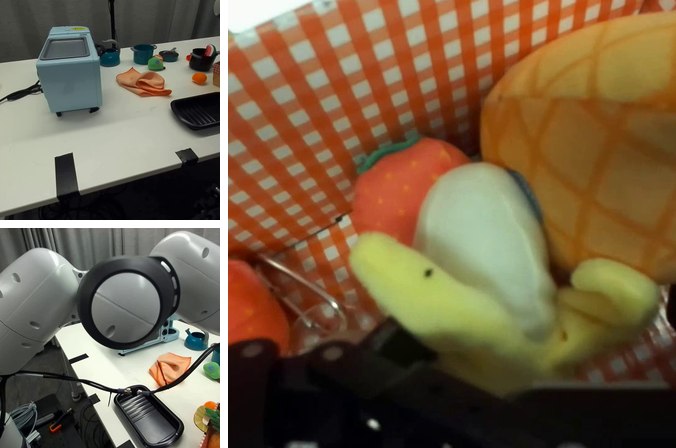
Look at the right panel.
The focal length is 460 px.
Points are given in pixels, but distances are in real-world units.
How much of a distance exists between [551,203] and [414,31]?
2.47 inches

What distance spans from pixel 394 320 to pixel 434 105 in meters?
0.079

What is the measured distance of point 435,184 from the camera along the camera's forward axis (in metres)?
0.142

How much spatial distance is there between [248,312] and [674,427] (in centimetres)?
13.6

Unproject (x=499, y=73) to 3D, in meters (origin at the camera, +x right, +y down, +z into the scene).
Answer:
(0.017, -0.053, 0.160)

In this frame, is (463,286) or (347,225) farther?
(347,225)

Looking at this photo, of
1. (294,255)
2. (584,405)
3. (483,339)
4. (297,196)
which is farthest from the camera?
(294,255)

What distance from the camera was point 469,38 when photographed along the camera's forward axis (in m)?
0.142

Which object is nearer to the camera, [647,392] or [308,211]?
[647,392]

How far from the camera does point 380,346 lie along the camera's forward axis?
0.112m

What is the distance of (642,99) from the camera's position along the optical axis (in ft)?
0.339

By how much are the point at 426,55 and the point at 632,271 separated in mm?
87

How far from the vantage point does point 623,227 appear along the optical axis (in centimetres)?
11.3

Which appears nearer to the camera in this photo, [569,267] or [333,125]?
[569,267]

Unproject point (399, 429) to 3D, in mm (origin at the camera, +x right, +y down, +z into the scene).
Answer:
(-11, 43, 94)

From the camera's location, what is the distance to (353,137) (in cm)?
15.6

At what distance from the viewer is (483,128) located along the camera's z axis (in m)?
0.144

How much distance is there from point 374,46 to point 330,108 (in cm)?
2.5

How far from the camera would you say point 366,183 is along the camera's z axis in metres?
0.156

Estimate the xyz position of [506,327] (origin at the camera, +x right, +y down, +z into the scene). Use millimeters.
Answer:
(14, 26, 114)

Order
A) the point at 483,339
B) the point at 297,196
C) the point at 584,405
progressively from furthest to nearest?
the point at 297,196 → the point at 483,339 → the point at 584,405

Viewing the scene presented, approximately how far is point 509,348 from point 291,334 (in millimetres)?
107

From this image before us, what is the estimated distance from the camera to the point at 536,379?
118mm
